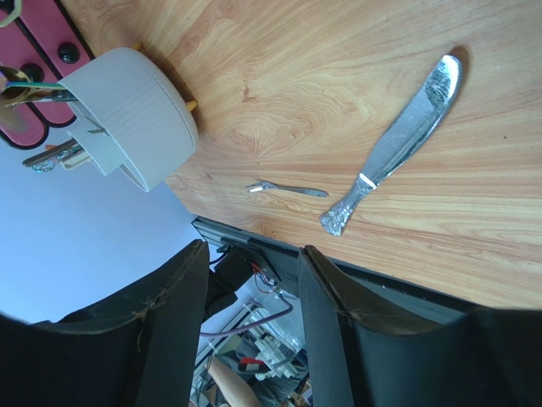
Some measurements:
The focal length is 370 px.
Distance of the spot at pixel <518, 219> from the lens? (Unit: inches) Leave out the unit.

7.6

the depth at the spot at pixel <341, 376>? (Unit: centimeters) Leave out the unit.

7.1

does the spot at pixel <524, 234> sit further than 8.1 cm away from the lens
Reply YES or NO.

YES

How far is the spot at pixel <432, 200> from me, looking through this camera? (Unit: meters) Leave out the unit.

0.230

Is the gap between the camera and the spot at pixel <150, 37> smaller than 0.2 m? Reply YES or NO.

NO

